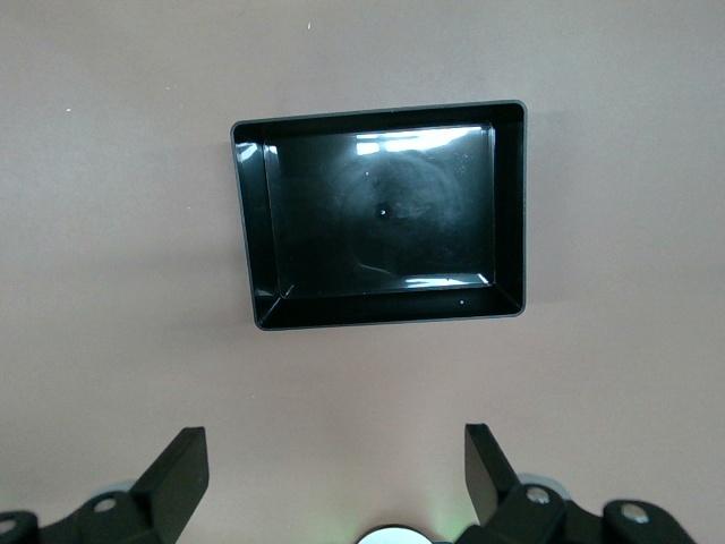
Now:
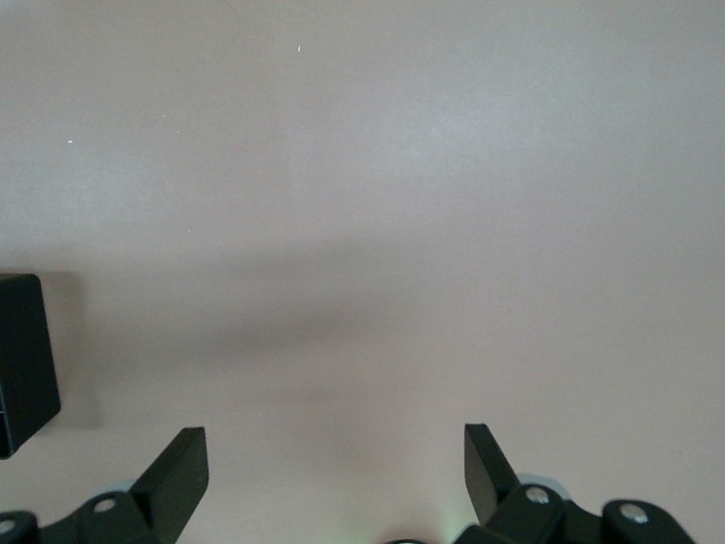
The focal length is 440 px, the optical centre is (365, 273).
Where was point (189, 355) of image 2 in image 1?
[184, 334]
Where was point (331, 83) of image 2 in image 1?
[340, 62]
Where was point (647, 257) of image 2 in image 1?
[646, 253]
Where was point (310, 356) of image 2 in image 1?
[307, 339]
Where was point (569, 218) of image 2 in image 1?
[571, 210]
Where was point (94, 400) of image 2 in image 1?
[84, 377]
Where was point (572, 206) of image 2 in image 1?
[575, 199]
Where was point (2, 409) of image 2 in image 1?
out of view
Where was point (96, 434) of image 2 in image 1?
[86, 411]
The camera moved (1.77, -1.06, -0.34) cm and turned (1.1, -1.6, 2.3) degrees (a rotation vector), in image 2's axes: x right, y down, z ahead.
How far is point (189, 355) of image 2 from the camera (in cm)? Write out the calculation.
Same point in image 1: (184, 334)
Lens distortion: small
With the camera's turn undone = (184, 334) rotated by (-1.1, 1.6, -2.3) degrees = (200, 349)
Disparity in x = 200 - 189 = 11 px
Pixels from centre = 200 - 365 = -165 px
Depth = (focal length · move right - pixels from centre · move ahead) / disparity = (440 · 1.77 - (-165) · (-0.34)) / 11 = (778.8 - 56.1) / 11 = 722.7 / 11 = 65.7 cm
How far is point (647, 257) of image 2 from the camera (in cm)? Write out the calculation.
Same point in image 1: (646, 253)
Lens distortion: small
With the camera's turn undone = (646, 253) rotated by (-1.1, 1.6, -2.3) degrees = (662, 249)
Disparity in x = 662 - 647 = 15 px
Pixels from centre = 662 - 365 = 297 px
Depth = (focal length · move right - pixels from centre · move ahead) / disparity = (440 · 1.77 - 297 · (-0.34)) / 15 = (778.8 - (-100.98)) / 15 = 879.78 / 15 = 58.7 cm
